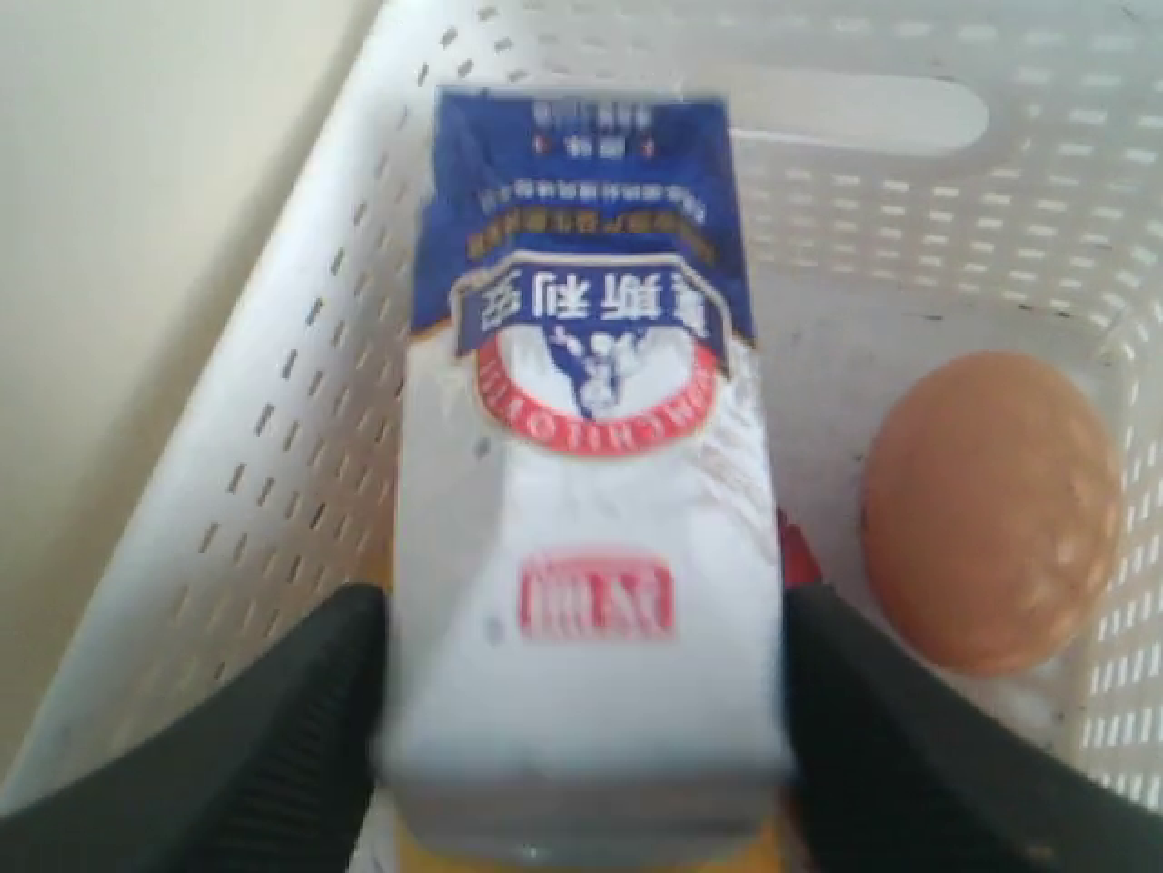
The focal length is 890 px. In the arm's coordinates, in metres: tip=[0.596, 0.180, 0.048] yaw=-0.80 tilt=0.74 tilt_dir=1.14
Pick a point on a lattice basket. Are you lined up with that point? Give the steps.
Lattice basket: at (273, 473)
Where the gripper would land if lowered straight down: (589, 653)
Gap right in the picture ≈ -0.056 m
Gap up in the picture ≈ 0.030 m
Picture right, in the arm's axes = (cos(yaw), sin(yaw)) = (cos(-0.80), sin(-0.80)) = (0.697, -0.717)
Picture up, in the arm's axes = (-sin(yaw), cos(yaw)) = (0.717, 0.697)
Move = gap right × picture right + gap up × picture up = -0.056 × (0.697, -0.717) + 0.030 × (0.717, 0.697) = (-0.018, 0.061) m
Goal = tip + move = (0.596, 0.180) + (-0.018, 0.061) = (0.578, 0.241) m
Length of the move = √((-0.018)² + 0.061²) = 0.064 m
Lined up (within 0.02 m)? 0.064 ≥ 0.02, so no
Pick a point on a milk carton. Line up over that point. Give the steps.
Milk carton: at (582, 419)
Where the gripper would land if lowered straight down: (589, 653)
Gap right in the picture ≈ 0.005 m
Gap up in the picture ≈ 0.026 m
Picture right, in the arm's axes = (cos(yaw), sin(yaw)) = (cos(-0.80), sin(-0.80)) = (0.697, -0.717)
Picture up, in the arm's axes = (-sin(yaw), cos(yaw)) = (0.717, 0.697)
Move = gap right × picture right + gap up × picture up = 0.005 × (0.697, -0.717) + 0.026 × (0.717, 0.697) = (0.022, 0.015) m
Goal = tip + move = (0.596, 0.180) + (0.022, 0.015) = (0.618, 0.195) m
Length of the move = √(0.022² + 0.015²) = 0.027 m
Lined up before the move (within 0.02 m)? 0.027 ≥ 0.02, so no
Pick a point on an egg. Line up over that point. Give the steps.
Egg: at (991, 510)
Where the gripper would land if lowered straight down: (589, 653)
Gap right in the picture ≈ 0.057 m
Gap up in the picture ≈ 0.026 m
Picture right, in the arm's axes = (cos(yaw), sin(yaw)) = (cos(-0.80), sin(-0.80)) = (0.697, -0.717)
Picture up, in the arm's axes = (-sin(yaw), cos(yaw)) = (0.717, 0.697)
Move = gap right × picture right + gap up × picture up = 0.057 × (0.697, -0.717) + 0.026 × (0.717, 0.697) = (0.058, -0.023) m
Goal = tip + move = (0.596, 0.180) + (0.058, -0.023) = (0.654, 0.157) m
Length of the move = √(0.058² + (-0.023)²) = 0.062 m
Lined up before the move (within 0.02 m)? 0.062 ≥ 0.02, so no
